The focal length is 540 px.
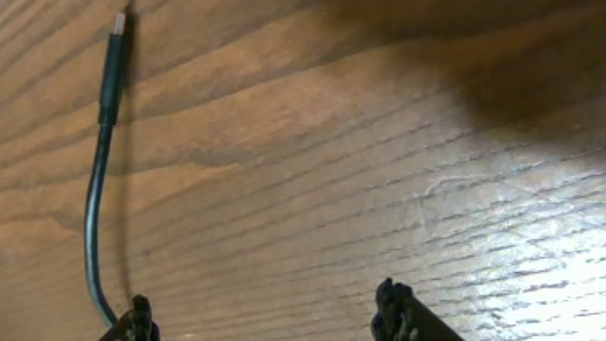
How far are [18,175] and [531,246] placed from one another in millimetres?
207

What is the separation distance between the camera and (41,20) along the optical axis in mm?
190

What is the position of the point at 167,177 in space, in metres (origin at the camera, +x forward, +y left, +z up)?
(0.183, 0.047, -0.002)

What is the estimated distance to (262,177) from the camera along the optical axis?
0.162 meters

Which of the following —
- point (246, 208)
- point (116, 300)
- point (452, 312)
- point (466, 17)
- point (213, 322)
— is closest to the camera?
point (466, 17)

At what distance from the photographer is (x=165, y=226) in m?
0.191

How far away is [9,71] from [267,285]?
5.50 inches

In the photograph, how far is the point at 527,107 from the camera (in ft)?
0.397

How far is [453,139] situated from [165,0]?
94 mm

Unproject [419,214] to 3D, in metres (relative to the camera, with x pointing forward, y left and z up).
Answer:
(0.142, -0.029, -0.011)

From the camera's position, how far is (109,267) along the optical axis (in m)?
0.216

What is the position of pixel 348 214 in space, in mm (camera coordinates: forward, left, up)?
(152, -12, -12)

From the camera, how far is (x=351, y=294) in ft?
0.525

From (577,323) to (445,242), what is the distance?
3.4cm

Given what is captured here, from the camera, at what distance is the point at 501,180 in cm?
12.9

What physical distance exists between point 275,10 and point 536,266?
90 mm

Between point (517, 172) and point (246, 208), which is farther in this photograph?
point (246, 208)

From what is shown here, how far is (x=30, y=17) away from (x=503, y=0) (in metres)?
0.166

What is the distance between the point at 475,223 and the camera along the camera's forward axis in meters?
0.135

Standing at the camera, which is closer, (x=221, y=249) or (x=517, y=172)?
(x=517, y=172)

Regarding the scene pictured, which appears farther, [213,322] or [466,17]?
[213,322]

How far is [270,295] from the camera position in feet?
0.579

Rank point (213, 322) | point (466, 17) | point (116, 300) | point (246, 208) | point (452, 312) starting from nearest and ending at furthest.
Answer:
1. point (466, 17)
2. point (452, 312)
3. point (246, 208)
4. point (213, 322)
5. point (116, 300)
